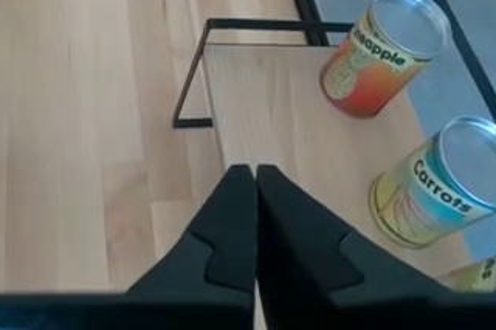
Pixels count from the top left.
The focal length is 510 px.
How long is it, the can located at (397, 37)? 4.6 inches
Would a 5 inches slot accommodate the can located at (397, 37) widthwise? yep
